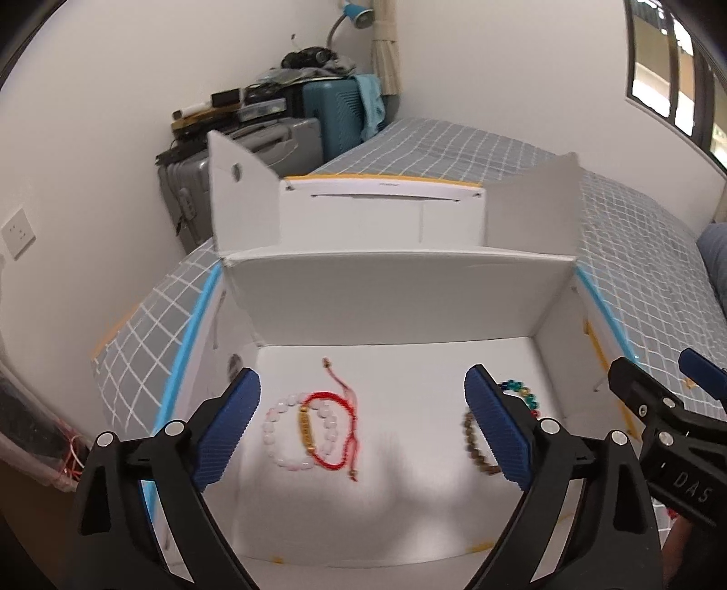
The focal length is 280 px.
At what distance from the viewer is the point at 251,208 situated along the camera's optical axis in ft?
0.924

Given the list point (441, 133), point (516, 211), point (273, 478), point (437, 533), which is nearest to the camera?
point (437, 533)

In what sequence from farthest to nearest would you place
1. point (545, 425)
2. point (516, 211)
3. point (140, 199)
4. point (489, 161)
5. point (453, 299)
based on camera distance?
point (489, 161), point (140, 199), point (516, 211), point (453, 299), point (545, 425)

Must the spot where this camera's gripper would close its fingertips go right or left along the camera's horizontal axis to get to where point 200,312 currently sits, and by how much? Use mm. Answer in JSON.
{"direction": "left", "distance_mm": 112}

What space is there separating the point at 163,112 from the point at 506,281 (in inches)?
34.21

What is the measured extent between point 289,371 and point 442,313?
16.2 cm

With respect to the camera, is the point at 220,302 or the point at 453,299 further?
the point at 453,299

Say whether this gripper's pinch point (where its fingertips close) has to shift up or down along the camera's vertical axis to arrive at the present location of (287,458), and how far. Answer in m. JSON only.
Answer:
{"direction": "down", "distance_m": 0.103}

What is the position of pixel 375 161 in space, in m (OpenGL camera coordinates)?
(0.040, 0.398, -0.742)

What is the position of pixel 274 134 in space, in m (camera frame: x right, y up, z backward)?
(-0.227, 0.428, -0.615)

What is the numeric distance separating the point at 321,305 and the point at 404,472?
165 millimetres

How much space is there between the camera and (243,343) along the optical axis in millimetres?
250

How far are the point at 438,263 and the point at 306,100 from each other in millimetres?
805

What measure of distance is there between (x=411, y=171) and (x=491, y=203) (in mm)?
352

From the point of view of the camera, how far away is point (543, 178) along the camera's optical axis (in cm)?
26.2

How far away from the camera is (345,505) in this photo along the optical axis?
0.595ft

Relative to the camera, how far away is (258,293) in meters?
0.233

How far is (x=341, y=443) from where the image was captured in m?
0.219

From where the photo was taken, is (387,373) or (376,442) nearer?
(376,442)

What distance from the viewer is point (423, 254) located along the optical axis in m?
0.214

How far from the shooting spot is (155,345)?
277mm

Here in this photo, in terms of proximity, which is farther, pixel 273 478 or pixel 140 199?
pixel 140 199

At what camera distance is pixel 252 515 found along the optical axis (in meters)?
0.169

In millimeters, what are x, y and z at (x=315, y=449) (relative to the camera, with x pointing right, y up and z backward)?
(-40, -130, -213)

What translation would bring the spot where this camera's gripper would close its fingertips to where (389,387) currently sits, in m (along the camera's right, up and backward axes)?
(0.027, -0.052, -0.130)

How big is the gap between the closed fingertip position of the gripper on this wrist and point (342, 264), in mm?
107

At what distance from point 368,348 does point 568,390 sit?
22.5 cm
